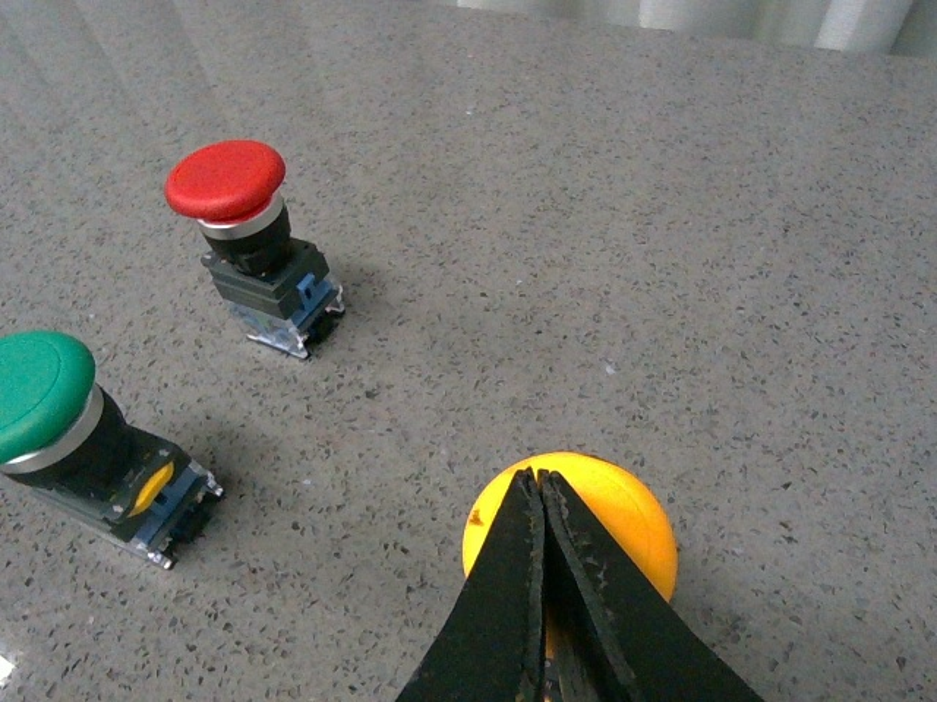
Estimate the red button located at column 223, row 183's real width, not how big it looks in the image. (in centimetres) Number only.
3.8
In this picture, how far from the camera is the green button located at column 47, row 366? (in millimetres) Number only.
143
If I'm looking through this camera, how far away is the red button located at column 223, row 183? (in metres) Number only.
0.190
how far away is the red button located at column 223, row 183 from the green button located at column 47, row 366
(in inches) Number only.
3.1
